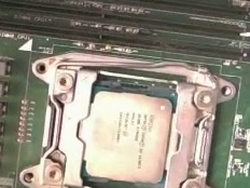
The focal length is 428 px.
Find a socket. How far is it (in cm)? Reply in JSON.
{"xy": [60, 144], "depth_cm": 21.4}
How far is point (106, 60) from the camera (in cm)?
21.5
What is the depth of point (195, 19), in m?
0.215
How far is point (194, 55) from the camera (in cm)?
21.7
